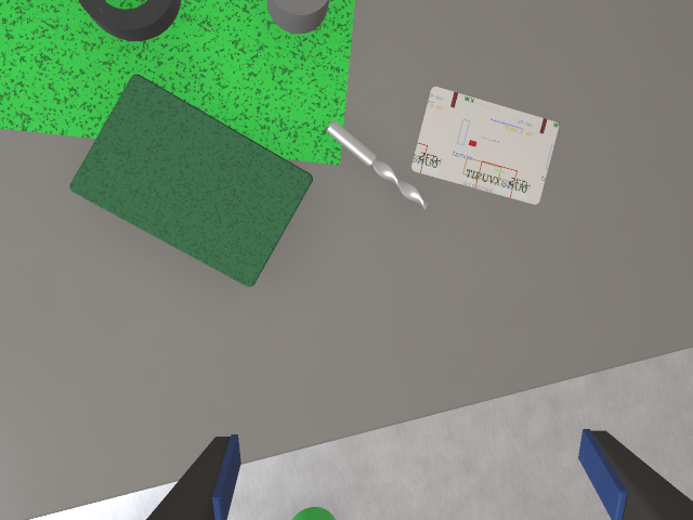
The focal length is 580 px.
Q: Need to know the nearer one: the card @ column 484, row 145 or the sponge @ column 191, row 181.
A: Closer: the sponge
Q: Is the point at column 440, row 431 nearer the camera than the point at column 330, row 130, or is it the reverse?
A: The nearer one is the point at column 330, row 130.
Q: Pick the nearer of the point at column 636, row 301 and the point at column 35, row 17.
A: The point at column 35, row 17 is nearer the lens.
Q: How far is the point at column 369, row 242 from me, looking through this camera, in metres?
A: The point at column 369, row 242 sits about 0.357 metres away.
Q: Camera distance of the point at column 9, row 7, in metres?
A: Depth: 0.325 metres.
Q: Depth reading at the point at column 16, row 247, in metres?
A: 0.333 metres, roughly.
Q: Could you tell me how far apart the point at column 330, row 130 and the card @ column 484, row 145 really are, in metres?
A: I'd say 0.098 metres.
